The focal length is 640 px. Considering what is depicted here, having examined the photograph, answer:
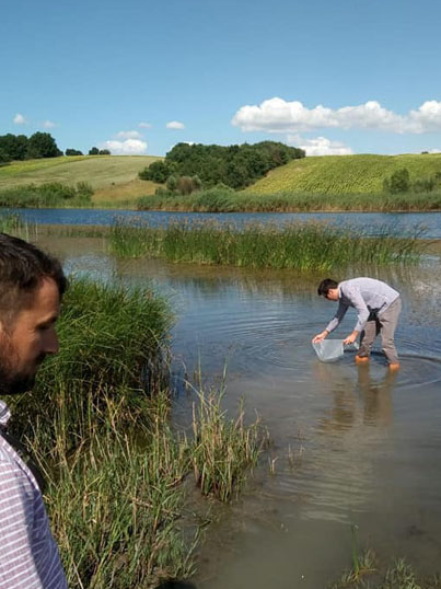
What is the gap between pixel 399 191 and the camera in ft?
177

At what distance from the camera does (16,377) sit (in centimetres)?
141

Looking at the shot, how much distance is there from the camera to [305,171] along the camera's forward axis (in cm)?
7561

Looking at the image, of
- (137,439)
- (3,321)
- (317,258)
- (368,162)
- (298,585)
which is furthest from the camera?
(368,162)

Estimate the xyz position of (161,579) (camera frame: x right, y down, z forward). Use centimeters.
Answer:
(-35, 168, 368)

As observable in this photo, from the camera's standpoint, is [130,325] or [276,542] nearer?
[276,542]

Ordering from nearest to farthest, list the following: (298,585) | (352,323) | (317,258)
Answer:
(298,585)
(352,323)
(317,258)

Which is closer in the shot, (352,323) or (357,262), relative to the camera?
(352,323)

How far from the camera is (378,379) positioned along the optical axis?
27.0 ft

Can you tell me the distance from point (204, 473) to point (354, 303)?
13.6 feet

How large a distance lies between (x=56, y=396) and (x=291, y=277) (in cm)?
1230

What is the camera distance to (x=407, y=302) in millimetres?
13282

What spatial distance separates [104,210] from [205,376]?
50.5m

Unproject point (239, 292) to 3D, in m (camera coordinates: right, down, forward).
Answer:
(0.44, -0.03, 14.96)

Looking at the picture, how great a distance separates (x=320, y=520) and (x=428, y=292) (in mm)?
11052

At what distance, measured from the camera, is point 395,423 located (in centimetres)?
655

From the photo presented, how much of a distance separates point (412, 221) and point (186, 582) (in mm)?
35115

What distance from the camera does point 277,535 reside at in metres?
4.23

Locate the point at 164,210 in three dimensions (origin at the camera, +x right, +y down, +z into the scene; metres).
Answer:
(-4.31, -6.46, 50.53)

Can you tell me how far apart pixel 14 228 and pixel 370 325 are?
803cm

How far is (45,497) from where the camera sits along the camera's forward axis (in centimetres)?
394

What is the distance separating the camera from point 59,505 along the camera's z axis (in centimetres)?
375

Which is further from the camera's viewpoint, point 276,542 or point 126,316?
point 126,316
